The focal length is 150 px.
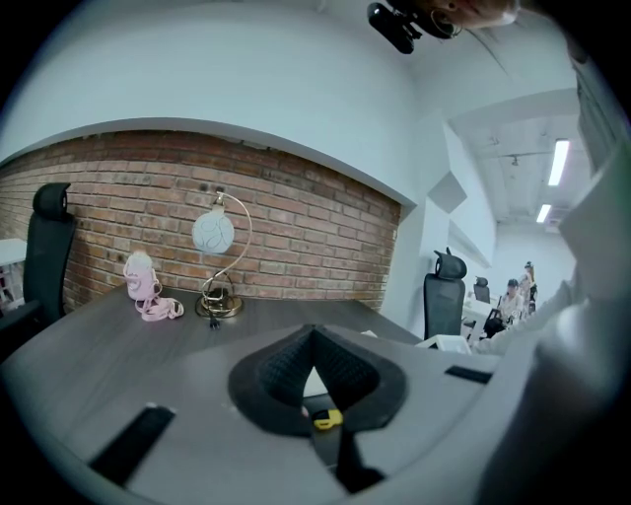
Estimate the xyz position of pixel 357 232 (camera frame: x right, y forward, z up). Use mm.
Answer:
(241, 815, 110)

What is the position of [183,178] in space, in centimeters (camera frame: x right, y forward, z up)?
(-54.1, 46.2, 30.7)

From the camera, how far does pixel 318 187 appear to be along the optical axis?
0.698m

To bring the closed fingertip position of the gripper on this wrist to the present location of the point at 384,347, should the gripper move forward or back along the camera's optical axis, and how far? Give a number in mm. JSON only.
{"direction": "back", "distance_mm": 46}

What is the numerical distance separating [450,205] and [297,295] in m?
1.211

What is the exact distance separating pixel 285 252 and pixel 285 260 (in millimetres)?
41

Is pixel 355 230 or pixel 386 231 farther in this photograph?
pixel 386 231

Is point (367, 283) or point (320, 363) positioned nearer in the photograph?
point (320, 363)

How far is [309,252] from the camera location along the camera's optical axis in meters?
0.716

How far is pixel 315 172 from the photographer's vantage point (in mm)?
679

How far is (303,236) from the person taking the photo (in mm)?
695

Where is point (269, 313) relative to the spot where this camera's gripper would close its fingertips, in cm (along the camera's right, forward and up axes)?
(-18.1, 42.7, -18.3)

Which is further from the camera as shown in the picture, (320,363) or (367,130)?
(367,130)

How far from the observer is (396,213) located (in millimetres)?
932

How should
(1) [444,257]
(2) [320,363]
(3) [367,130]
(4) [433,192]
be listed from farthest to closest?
1. (4) [433,192]
2. (1) [444,257]
3. (3) [367,130]
4. (2) [320,363]

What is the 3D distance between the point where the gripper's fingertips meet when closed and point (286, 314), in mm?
505

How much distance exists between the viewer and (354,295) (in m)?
0.858

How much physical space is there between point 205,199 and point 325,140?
555 millimetres

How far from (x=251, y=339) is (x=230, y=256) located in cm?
60.1

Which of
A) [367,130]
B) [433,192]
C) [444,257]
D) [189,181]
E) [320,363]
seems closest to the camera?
[320,363]

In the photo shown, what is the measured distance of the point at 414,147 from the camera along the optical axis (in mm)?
781

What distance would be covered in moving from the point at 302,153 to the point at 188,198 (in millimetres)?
510

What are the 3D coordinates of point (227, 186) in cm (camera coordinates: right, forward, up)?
(-36.4, 54.1, 27.1)

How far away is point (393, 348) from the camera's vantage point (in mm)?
62

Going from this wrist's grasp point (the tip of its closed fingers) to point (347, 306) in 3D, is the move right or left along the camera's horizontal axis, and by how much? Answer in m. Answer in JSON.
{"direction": "right", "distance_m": 0.165}

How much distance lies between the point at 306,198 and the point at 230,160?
14.98 inches

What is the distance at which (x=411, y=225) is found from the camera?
0.850 metres
